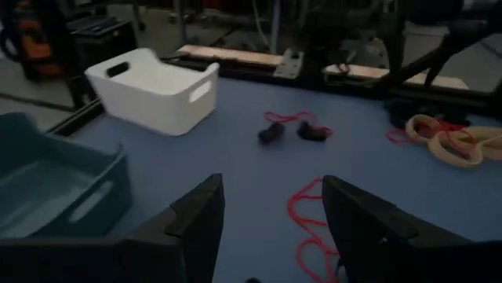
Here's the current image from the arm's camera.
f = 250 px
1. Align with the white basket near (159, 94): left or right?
Left.
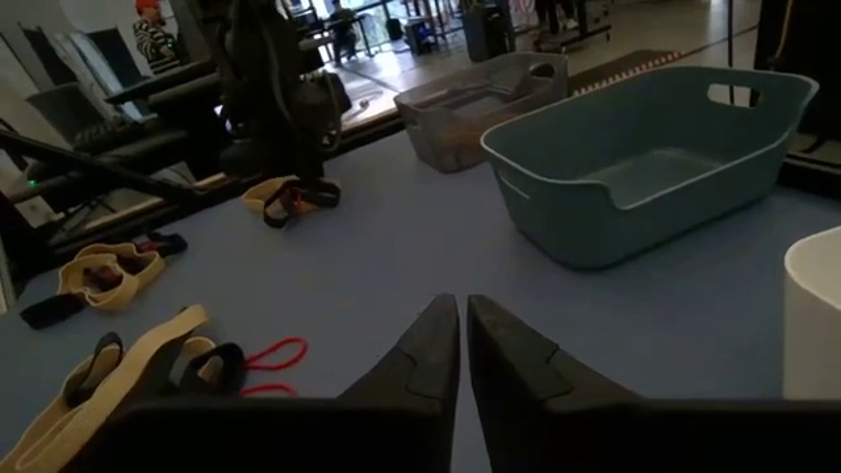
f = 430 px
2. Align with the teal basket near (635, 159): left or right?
Right.
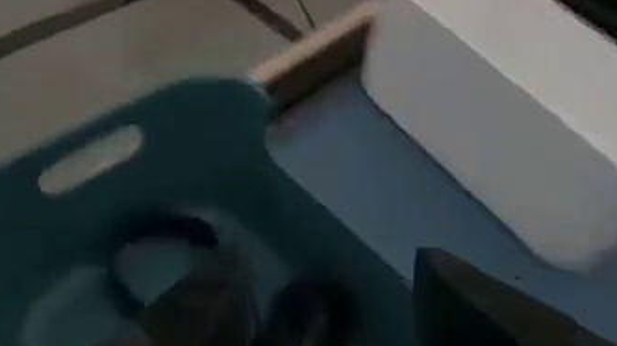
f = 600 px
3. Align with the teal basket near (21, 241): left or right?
Left.
